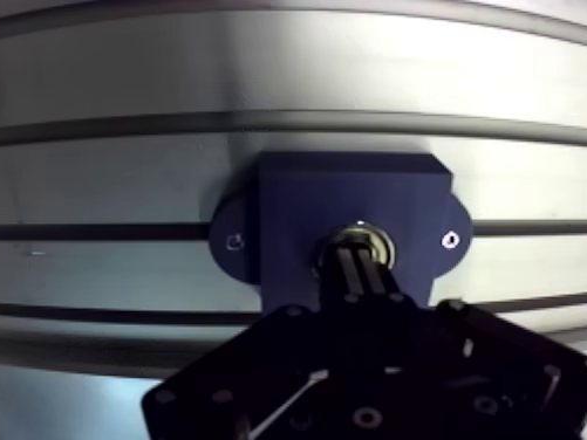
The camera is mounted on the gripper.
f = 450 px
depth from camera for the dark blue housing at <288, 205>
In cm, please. 17cm
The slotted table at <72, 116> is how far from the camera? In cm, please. 17cm
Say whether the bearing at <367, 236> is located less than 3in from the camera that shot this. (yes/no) no
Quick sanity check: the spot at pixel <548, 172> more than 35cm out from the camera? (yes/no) no
